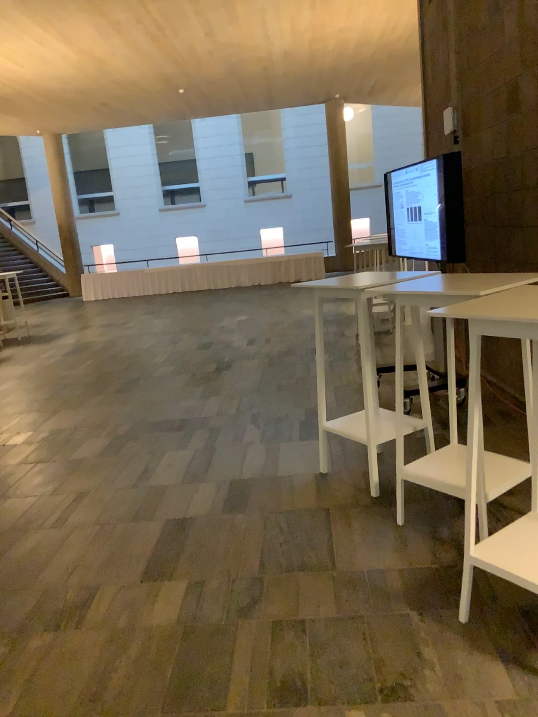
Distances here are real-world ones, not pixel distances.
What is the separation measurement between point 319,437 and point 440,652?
5.26ft

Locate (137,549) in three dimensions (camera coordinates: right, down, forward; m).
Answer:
(-0.65, 0.99, 2.97)

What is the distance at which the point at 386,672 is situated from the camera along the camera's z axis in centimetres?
201

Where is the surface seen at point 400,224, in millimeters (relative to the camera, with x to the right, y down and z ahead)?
(1109, -1056, 4977)

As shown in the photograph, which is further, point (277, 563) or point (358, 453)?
point (358, 453)

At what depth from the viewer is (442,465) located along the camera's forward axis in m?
2.89

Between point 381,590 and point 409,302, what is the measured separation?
4.11ft

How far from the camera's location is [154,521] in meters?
3.26

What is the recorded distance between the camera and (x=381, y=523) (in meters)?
2.97

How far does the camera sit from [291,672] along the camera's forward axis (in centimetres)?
205

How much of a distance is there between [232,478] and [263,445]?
1.84ft

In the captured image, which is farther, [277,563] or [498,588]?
[277,563]

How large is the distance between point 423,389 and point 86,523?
196 cm

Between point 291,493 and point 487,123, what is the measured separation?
301cm

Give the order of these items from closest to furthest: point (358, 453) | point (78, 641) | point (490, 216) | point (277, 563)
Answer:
point (78, 641), point (277, 563), point (358, 453), point (490, 216)

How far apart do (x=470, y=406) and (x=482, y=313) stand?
1.42 ft

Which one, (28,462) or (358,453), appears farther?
(28,462)

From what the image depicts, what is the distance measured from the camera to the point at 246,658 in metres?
2.13

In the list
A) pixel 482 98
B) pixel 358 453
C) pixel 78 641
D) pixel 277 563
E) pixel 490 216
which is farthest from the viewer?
pixel 490 216

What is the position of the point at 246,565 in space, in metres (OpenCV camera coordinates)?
(-0.10, 0.99, 2.73)

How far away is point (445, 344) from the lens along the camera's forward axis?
116 inches

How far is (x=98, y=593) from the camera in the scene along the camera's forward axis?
262 cm

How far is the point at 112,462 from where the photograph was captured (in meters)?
4.21
